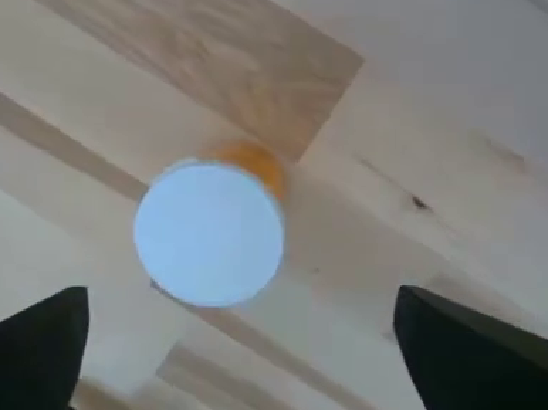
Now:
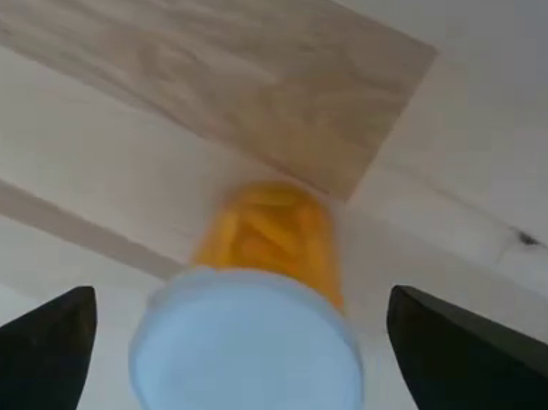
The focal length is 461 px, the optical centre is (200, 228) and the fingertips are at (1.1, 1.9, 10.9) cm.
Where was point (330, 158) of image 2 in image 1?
[287, 128]
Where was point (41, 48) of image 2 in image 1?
[91, 24]
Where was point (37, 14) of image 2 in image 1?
out of view
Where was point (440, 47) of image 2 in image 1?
[367, 57]
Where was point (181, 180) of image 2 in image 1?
[177, 133]
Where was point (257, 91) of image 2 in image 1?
[242, 74]
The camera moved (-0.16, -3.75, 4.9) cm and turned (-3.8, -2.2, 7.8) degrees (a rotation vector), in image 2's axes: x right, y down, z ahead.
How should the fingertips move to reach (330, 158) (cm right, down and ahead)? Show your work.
In image 1: (287, 128)
Lens distortion: small
Corrected for the turn = (287, 128) rotated by (3.8, 2.2, -7.8) degrees = (290, 82)
Disparity in y = 82 − 158 = -76 px
Pixels from centre = 82 − 228 = -146 px
Depth = (focal length × move down − pixels from centre × move ahead) ÷ disparity = (461 × (-3.75) − (-146) × 4.9) ÷ (-76) = (-1728.75 − (-715.4)) ÷ (-76) = -1013.35 ÷ (-76) = 13.3 cm
Right of the camera = (x − centre x) × depth ÷ focal length = (330 − 200) × 13.3 ÷ 461 = 3.8 cm
Down from the camera = (y − centre y) × depth ÷ focal length = (158 − 228) × 13.3 ÷ 461 = -2.0 cm
From the fingertips = (right, down, depth) − fingertips = (3.8, -2.0, 13.3) − (1.1, 1.9, 10.9) = (2.7, -3.9, 2.4) cm
Between the fingers? no
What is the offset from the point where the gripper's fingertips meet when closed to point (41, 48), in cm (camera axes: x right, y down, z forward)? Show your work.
In image 1: (91, 24)
Lens distortion: small
Corrected for the turn = (91, 24) rotated by (3.8, 2.2, -7.8) degrees = (77, 5)
Disparity in y = 5 − 48 = -43 px
Pixels from centre = 5 − 228 = -223 px
Depth = (focal length × move down − pixels from centre × move ahead) ÷ disparity = (461 × (-3.75) − (-223) × 4.9) ÷ (-43) = (-1728.75 − (-1092.7)) ÷ (-43) = -636.05 ÷ (-43) = 14.8 cm
Right of the camera = (x − centre x) × depth ÷ focal length = (41 − 200) × 14.8 ÷ 461 = -5.1 cm
Down from the camera = (y − centre y) × depth ÷ focal length = (48 − 228) × 14.8 ÷ 461 = -5.8 cm
From the fingertips = (right, down, depth) − fingertips = (-5.1, -5.8, 14.8) − (1.1, 1.9, 10.9) = (-6.2, -7.7, 3.9) cm
Between the fingers? no
